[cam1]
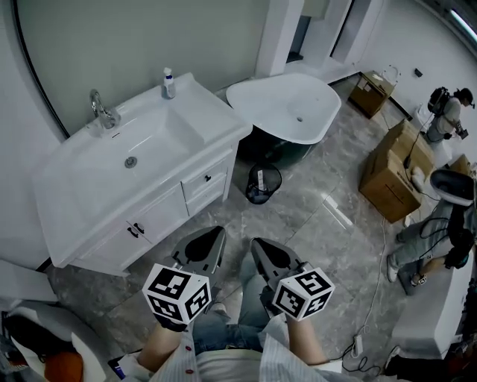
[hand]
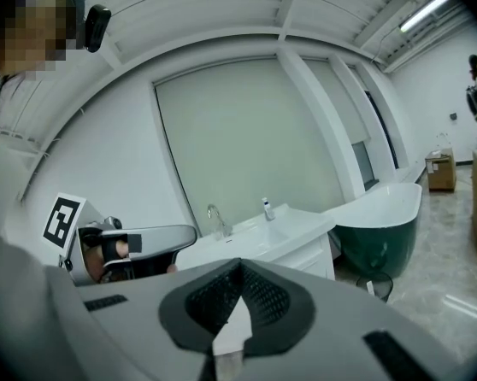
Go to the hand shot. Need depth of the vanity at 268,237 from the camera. About 625 mm.
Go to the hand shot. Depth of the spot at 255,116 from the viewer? About 1133 mm.
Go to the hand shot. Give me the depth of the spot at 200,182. About 1069 mm.
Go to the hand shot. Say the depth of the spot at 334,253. About 949 mm.
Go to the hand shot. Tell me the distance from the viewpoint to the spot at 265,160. About 1119 mm.
